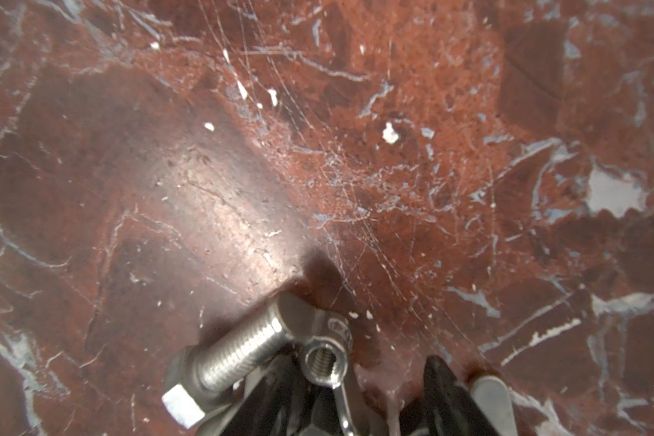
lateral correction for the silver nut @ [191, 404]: Left.
